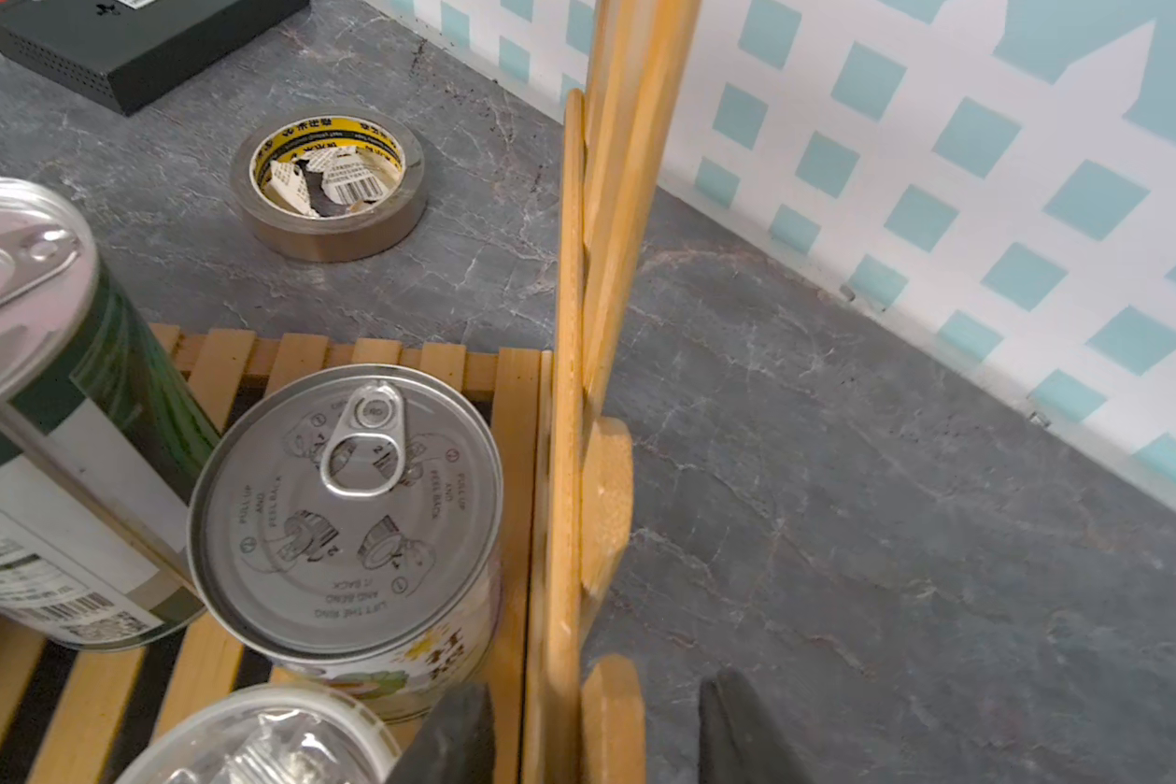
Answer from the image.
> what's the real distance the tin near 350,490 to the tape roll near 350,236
Approx. 7.9 in.
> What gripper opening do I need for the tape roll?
Approx. 3.9 in.
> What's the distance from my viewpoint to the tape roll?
Approx. 12.9 in.
